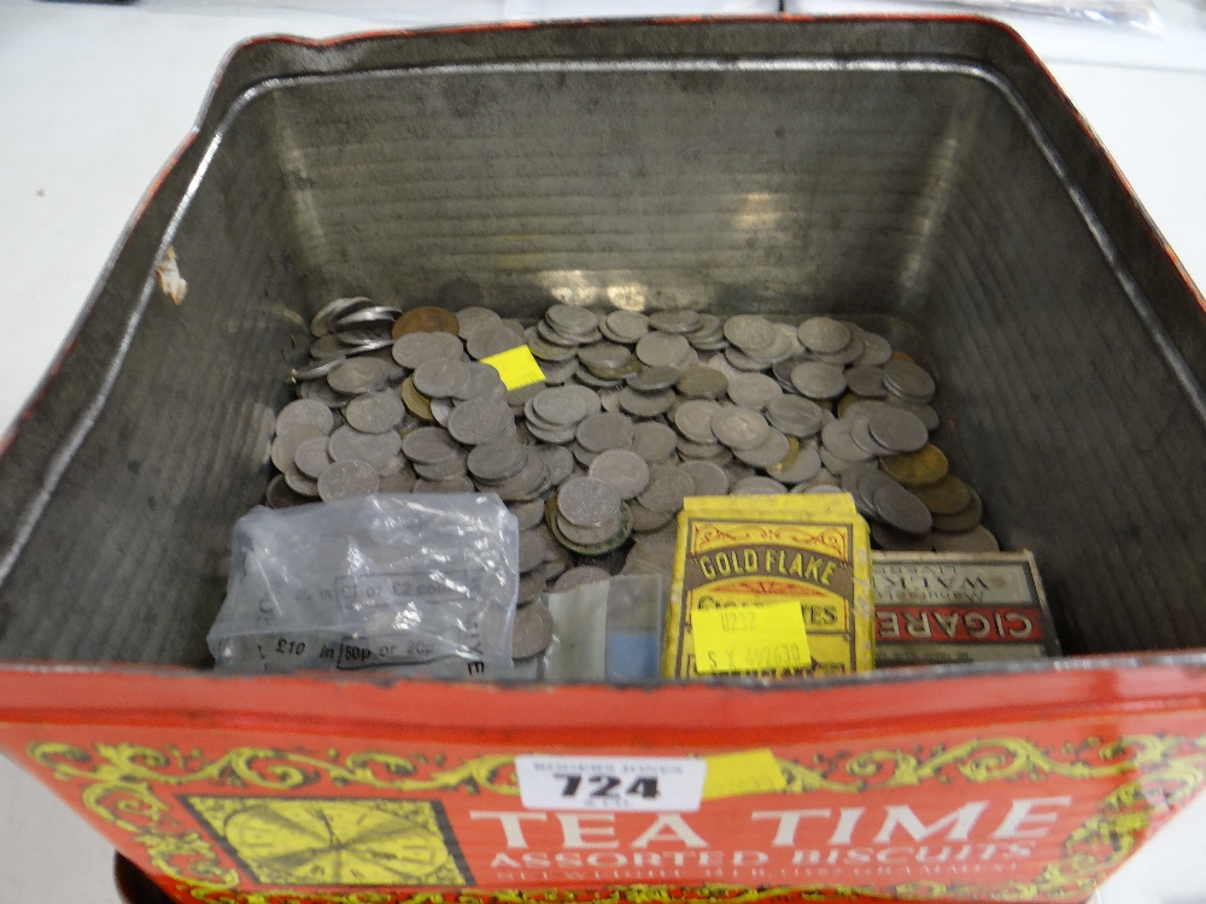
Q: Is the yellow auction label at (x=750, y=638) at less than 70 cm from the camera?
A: Yes
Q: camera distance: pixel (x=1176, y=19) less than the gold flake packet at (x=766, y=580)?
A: No
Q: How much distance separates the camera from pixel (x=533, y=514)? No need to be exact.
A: Around 39 cm
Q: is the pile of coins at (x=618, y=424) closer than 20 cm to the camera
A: No
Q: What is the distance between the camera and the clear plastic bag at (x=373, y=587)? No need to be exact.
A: Around 34 cm
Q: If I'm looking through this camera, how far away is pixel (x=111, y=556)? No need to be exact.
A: Around 30 cm
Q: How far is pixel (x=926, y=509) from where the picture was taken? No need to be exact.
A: Around 39 cm
